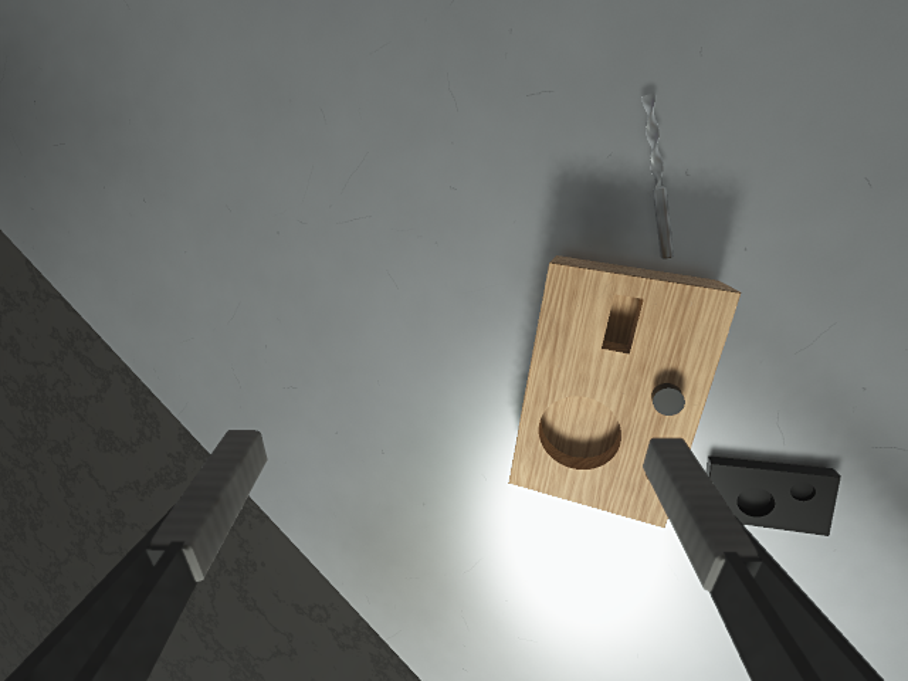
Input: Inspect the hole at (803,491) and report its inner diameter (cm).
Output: 1.2
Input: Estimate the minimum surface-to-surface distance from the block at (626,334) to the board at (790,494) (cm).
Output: 2.2
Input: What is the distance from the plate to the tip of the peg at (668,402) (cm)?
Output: 0.7
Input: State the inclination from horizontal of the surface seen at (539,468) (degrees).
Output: 0
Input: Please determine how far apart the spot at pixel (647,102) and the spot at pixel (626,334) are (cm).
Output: 11.8
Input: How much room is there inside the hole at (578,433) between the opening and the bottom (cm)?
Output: 1.3
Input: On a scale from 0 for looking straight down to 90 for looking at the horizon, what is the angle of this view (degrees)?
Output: 23
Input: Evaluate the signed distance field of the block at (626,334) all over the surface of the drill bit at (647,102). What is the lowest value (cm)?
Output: 0.7
